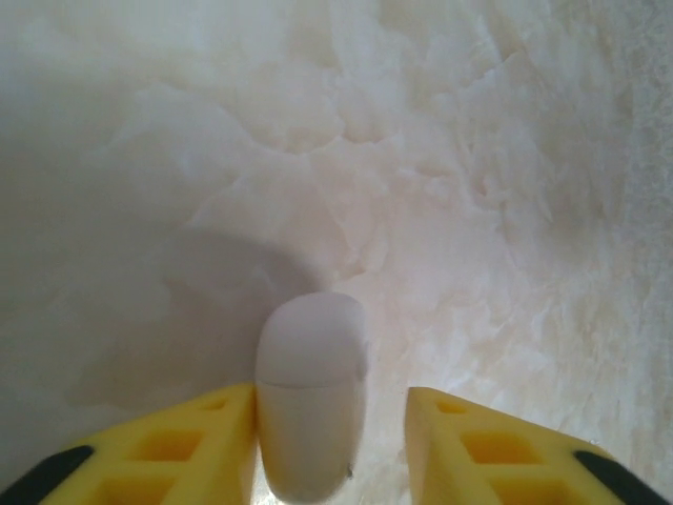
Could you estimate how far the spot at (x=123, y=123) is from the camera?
0.093 metres
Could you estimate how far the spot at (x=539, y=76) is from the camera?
0.235 metres
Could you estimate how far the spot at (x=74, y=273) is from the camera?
0.085 metres
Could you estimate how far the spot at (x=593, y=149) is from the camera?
0.283 metres
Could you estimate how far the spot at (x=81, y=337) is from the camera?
0.086 metres
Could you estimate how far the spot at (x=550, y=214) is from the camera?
0.232 metres
